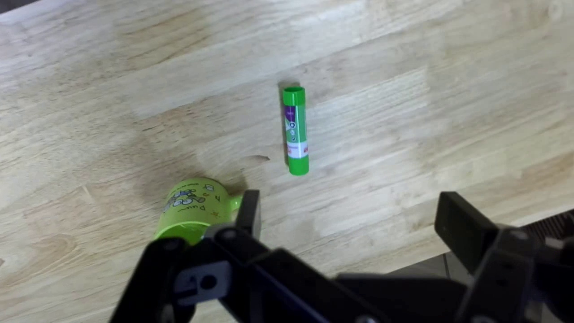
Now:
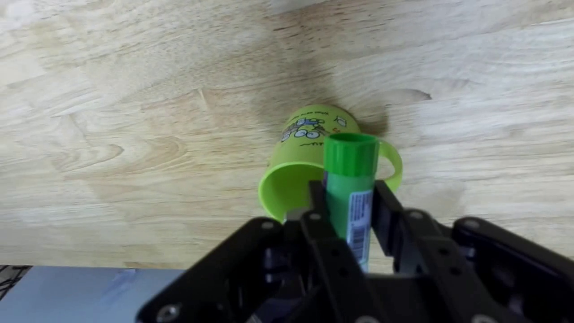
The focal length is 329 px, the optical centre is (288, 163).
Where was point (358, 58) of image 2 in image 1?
[211, 140]
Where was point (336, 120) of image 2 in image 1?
[205, 187]
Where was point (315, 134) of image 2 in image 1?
[189, 201]
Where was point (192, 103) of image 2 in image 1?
[77, 199]
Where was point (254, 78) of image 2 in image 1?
[132, 168]
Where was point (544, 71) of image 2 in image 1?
[329, 131]
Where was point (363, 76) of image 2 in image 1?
[219, 152]
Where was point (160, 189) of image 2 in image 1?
[50, 292]
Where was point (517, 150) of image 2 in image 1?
[335, 182]
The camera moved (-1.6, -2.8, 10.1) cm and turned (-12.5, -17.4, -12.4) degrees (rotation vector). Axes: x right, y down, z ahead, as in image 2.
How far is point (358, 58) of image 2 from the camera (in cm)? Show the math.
Match in image 1: (211, 140)
Lens distortion: small
With the camera's turn undone = (211, 140) rotated by (12.5, 17.4, 12.4) degrees = (326, 61)
Parallax in x = 326 - 358 = -32 px
Pixels from centre = 326 - 288 = 38 px
Depth = (focal length * move right - pixels from centre * move ahead) / parallax = (329 * (-1.6) - 38 * 10.1) / (-32) = (-526.4 - 383.8) / (-32) = -910.2 / (-32) = 28.4 cm
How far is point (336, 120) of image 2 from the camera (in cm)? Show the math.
Match in image 1: (205, 187)
Lens distortion: small
With the camera's turn undone = (205, 187) rotated by (12.5, 17.4, 12.4) degrees = (311, 108)
Parallax in x = 311 - 336 = -25 px
Pixels from centre = 311 - 288 = 23 px
Depth = (focal length * move right - pixels from centre * move ahead) / parallax = (329 * (-1.6) - 23 * 10.1) / (-25) = (-526.4 - 232.3) / (-25) = -758.7 / (-25) = 30.3 cm
